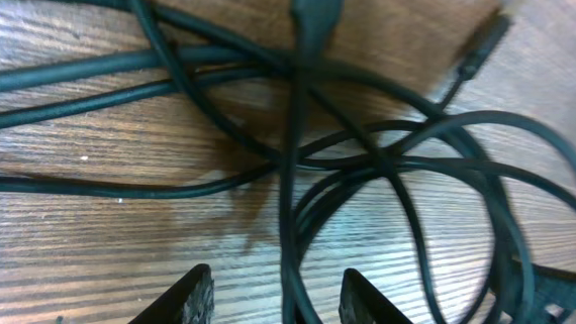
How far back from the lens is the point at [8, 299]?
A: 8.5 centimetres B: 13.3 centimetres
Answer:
A
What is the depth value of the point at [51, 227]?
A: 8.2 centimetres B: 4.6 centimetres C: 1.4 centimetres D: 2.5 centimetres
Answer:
A
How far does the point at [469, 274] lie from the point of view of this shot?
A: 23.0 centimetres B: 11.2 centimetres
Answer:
A
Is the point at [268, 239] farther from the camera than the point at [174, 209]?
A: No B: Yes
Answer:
B
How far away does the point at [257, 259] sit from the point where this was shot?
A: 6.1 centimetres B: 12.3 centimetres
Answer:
B
